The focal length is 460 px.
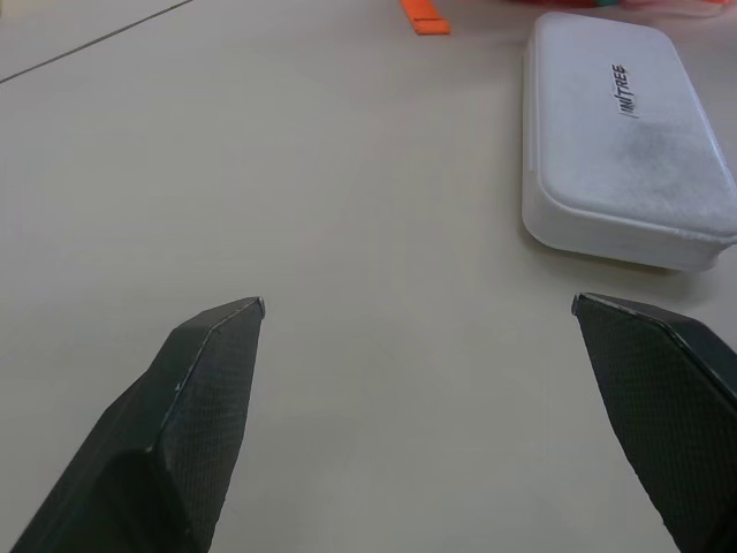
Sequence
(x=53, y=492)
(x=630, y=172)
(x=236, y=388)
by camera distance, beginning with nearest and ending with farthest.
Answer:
(x=53, y=492) < (x=236, y=388) < (x=630, y=172)

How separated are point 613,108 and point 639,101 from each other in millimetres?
18

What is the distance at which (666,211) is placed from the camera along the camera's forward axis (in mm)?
176

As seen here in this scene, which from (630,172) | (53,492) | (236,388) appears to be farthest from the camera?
(630,172)

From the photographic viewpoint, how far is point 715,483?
0.198 feet

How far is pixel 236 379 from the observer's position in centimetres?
8.3

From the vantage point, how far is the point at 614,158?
19.3 centimetres

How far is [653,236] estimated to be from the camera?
0.578 feet

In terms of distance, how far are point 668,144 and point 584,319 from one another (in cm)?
15.0

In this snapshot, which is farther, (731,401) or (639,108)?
(639,108)

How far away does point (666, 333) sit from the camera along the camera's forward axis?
7.2cm

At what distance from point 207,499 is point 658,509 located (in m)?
0.070

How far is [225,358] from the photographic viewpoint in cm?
7.8

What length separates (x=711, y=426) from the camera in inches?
2.40

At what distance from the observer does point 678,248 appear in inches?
6.97

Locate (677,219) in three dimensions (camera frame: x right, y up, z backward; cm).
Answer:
(12.0, 2.3, -17.4)

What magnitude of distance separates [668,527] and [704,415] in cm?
2.1

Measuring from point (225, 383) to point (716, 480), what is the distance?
7.3cm

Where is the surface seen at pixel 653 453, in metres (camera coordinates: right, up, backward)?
(0.046, -0.028, -0.072)

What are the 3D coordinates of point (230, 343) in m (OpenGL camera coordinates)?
(-0.024, -0.012, -0.081)

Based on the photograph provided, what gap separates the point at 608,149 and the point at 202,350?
0.195 metres

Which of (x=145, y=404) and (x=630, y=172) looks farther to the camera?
(x=630, y=172)
